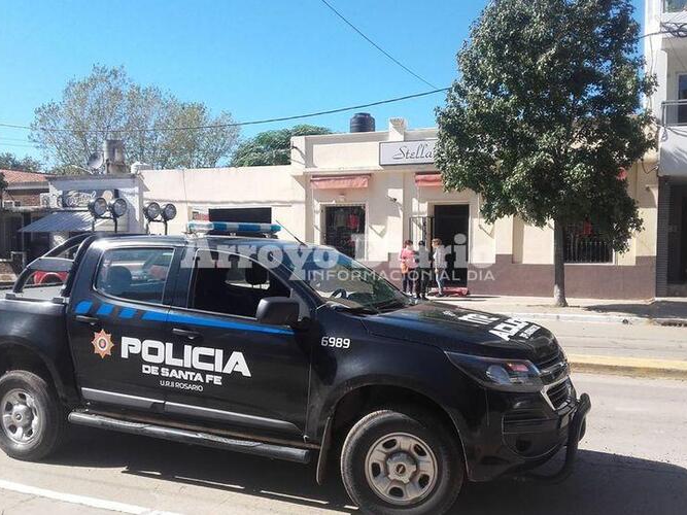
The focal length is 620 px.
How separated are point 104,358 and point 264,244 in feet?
4.61

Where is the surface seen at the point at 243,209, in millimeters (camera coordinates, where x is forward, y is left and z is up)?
(21422, 3452, 1654)

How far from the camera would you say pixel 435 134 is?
18.7 m

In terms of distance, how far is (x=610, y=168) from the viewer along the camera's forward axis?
13962 mm

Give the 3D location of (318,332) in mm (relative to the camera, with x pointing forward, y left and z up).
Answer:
(3870, 154, -465)

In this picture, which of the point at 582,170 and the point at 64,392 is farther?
the point at 582,170

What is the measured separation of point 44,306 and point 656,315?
1330 centimetres

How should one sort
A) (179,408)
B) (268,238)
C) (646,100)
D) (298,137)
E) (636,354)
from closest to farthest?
1. (179,408)
2. (268,238)
3. (636,354)
4. (646,100)
5. (298,137)

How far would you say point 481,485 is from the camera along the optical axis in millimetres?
4337

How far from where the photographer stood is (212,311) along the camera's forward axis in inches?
167

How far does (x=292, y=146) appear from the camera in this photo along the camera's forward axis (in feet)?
67.7

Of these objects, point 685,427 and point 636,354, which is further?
point 636,354

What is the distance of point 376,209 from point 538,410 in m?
16.3

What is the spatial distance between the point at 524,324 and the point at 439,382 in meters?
1.12

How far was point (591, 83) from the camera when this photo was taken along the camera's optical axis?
553 inches

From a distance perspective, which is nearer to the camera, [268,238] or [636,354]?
[268,238]

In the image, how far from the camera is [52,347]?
461 cm

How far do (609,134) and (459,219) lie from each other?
20.0 ft

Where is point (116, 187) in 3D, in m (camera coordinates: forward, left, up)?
(23.31, 8.53, 2.62)

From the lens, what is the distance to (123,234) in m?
5.08

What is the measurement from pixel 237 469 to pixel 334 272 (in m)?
1.66

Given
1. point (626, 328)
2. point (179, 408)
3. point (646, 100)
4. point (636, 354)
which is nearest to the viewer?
point (179, 408)

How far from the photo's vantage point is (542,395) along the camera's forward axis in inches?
144
